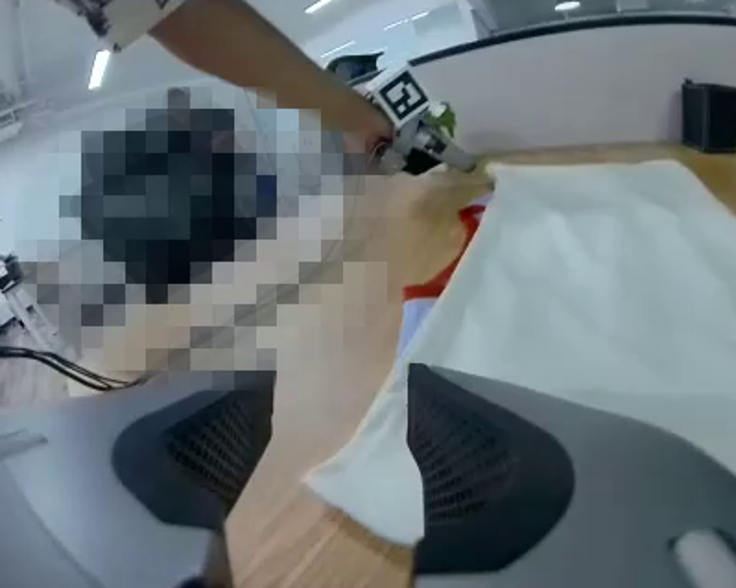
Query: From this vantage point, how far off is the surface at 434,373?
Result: 0.093 metres
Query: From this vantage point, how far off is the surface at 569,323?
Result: 0.180 metres
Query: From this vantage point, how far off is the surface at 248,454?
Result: 0.089 metres
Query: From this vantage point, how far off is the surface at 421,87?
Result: 0.305 metres
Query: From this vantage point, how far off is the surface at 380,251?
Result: 0.340 metres
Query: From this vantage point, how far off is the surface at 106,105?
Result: 2.746 metres
